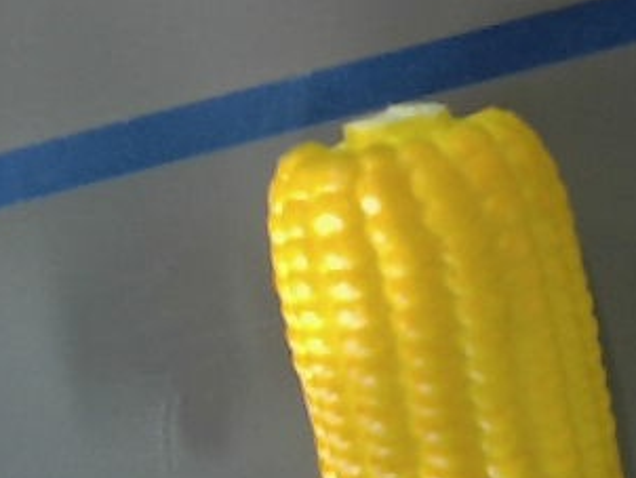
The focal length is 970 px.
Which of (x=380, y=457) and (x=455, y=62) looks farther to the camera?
(x=455, y=62)

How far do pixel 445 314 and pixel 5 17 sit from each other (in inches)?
3.93

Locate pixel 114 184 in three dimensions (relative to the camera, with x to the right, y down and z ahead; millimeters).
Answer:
(-38, -10, 183)

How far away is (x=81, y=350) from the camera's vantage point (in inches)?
7.36

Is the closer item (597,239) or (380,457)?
(380,457)

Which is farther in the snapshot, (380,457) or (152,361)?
(152,361)

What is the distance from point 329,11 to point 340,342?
67 millimetres

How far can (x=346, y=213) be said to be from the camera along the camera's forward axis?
0.456 feet

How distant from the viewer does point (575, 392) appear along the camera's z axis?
147 mm

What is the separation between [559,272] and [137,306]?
3.21 inches

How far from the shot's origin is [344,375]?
14.6cm

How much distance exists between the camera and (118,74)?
7.11 inches

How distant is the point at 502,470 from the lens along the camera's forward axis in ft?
0.47

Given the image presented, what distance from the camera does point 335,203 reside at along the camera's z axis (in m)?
0.14

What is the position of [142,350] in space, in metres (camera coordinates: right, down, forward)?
(-0.033, 0.021, 0.187)

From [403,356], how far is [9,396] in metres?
0.09

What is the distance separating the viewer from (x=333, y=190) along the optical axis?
14.0 centimetres

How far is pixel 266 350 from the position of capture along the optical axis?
7.36 inches

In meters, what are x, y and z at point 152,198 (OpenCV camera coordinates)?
(-0.031, -0.008, 0.183)

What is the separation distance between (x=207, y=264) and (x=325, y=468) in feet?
0.15

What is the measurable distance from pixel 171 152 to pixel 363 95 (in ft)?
0.12
